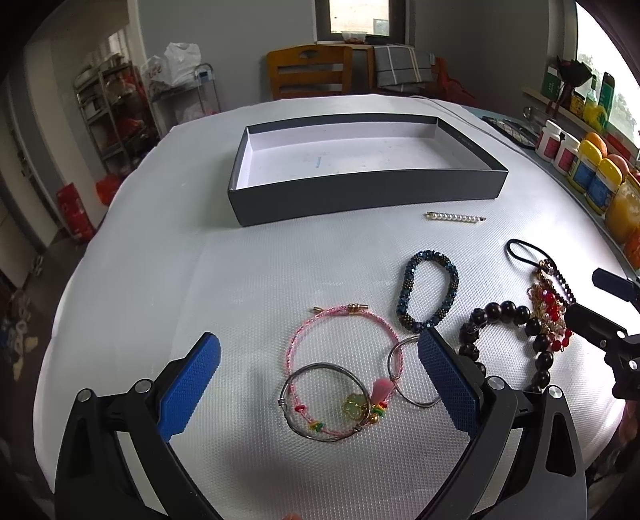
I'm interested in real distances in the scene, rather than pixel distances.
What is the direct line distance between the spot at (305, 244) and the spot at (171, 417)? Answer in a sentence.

As the crow flies, the spot at (305, 244) to the spot at (171, 417) is 159 millimetres.

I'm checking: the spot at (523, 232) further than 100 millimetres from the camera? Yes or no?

yes

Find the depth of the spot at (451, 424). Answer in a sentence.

From the lens, the spot at (451, 424) is about 106 millimetres away.

